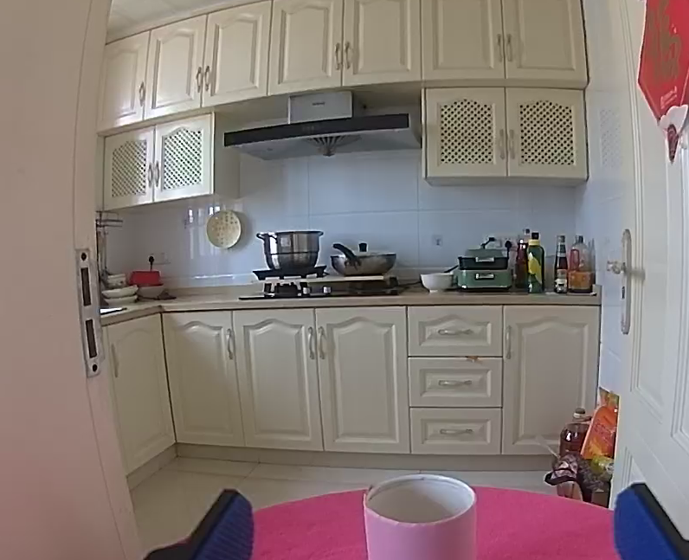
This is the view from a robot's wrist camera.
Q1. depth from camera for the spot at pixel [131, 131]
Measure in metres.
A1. roughly 2.77 m

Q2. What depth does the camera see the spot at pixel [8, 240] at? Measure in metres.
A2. roughly 0.43 m

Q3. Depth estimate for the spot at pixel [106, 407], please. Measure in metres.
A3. roughly 0.57 m

